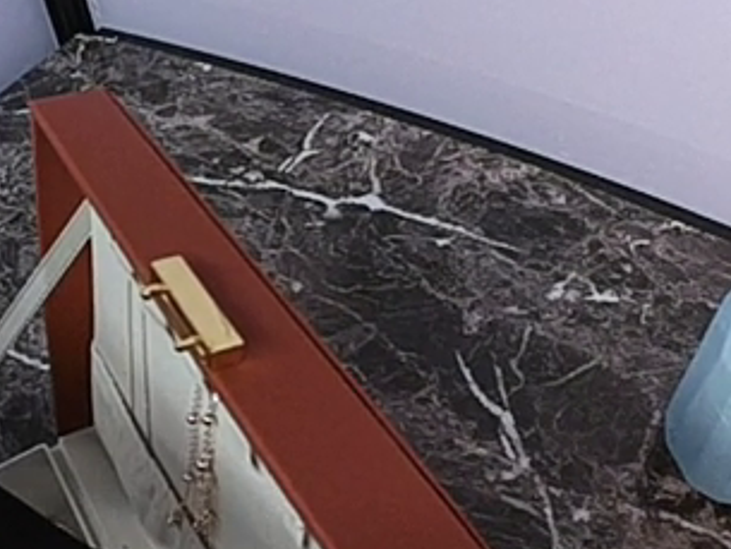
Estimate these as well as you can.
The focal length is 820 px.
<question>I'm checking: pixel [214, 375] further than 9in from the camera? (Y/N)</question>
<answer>N</answer>
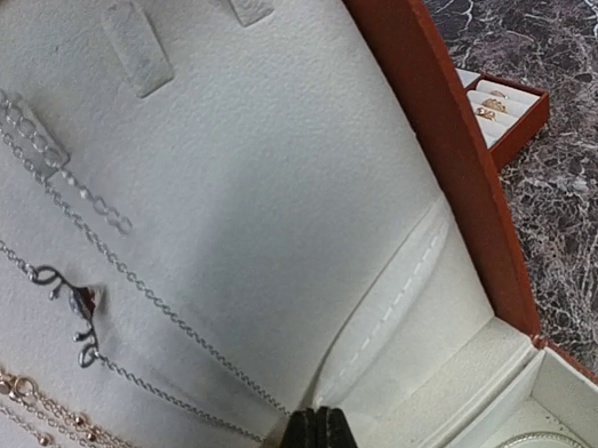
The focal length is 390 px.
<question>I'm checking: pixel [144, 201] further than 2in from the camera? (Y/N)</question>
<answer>Y</answer>
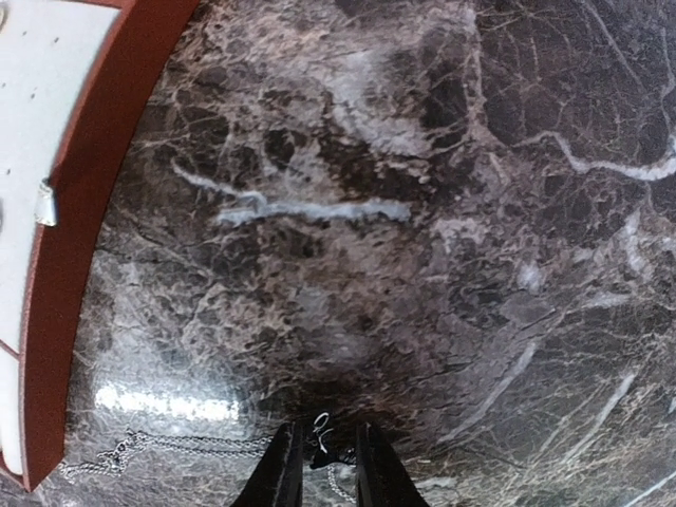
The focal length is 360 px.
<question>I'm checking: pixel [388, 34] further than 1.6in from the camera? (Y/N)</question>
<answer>Y</answer>
